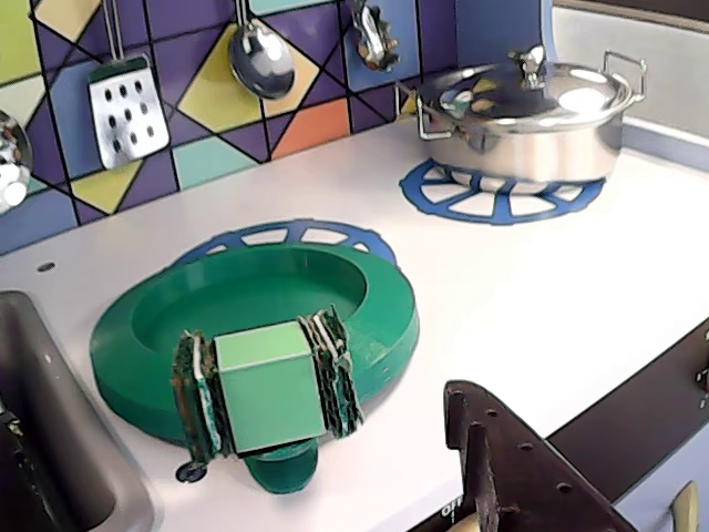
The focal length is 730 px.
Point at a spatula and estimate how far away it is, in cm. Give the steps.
Location: (126, 104)
Opposite edges: (88, 88), (152, 75)
Size in the image = sqrt((152 - 88)^2 + (88 - 75)^2) = 65 px
True size: about 3.3 cm
Depth = focal length * true size / size in the image = 730 * 3.3 / 65 = 37.1 cm
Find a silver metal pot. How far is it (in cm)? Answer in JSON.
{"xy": [521, 116], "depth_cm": 33.3}
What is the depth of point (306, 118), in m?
0.444
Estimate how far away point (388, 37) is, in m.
0.423
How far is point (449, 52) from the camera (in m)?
0.478
